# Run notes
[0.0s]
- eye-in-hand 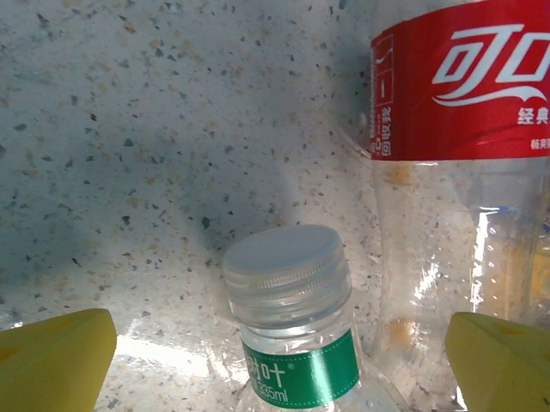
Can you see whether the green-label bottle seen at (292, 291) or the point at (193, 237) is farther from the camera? The point at (193, 237), I'd say.
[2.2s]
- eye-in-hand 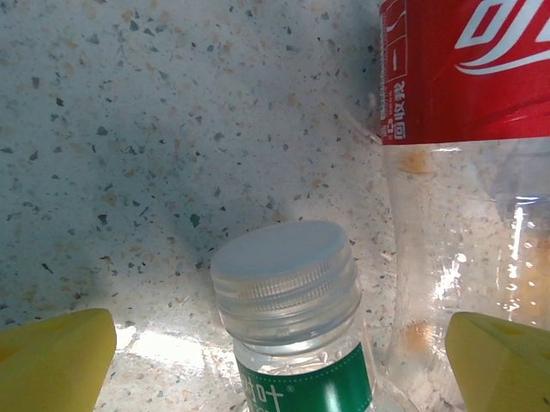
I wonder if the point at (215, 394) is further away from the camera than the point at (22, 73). Yes.
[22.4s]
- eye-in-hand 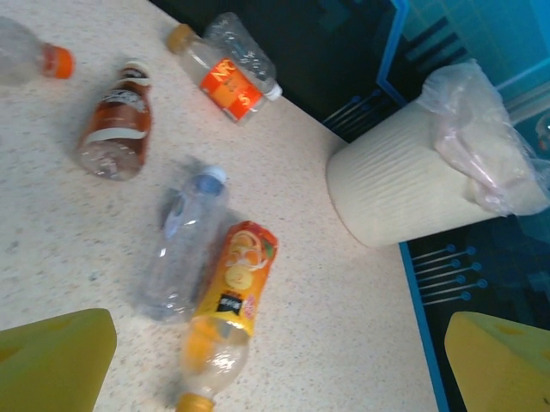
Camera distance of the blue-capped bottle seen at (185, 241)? It's 37.5 cm away.
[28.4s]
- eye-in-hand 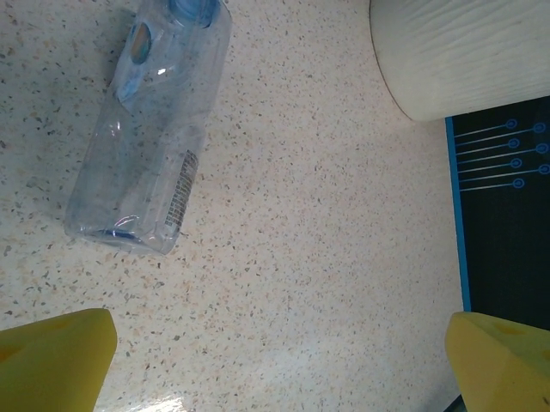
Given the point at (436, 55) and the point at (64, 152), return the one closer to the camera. The point at (64, 152), I think.
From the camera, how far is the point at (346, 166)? About 36.9 cm from the camera.
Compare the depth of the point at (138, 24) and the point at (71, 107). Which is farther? That would be the point at (138, 24).
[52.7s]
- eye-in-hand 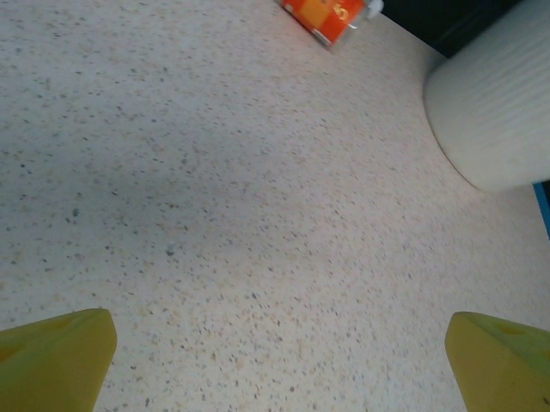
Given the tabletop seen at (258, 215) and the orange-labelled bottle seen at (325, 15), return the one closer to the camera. The tabletop is closest.
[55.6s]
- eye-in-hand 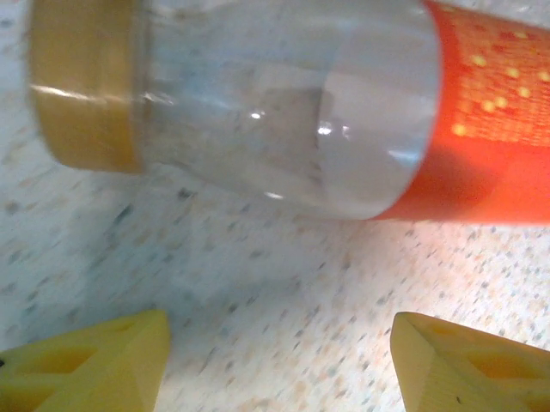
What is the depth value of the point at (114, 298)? I'd say 9.2 cm.
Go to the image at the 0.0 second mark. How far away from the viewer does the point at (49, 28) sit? The camera is 9.9 cm from the point at (49, 28).
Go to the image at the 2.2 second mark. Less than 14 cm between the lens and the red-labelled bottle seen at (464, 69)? Yes.
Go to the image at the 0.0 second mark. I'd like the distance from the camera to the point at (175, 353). Estimated at 12.7 cm.
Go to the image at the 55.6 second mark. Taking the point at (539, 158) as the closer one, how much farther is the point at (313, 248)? Something like 3.6 cm.
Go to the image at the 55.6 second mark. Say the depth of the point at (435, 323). Approximately 8.1 cm.
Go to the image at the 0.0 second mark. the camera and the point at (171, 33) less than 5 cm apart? No.
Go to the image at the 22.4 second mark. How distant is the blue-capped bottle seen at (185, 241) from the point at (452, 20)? My estimate is 57.6 cm.
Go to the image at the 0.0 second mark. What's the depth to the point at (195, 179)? Roughly 12.2 cm from the viewpoint.
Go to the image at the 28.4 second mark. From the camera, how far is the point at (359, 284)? I'd estimate 36.2 cm.
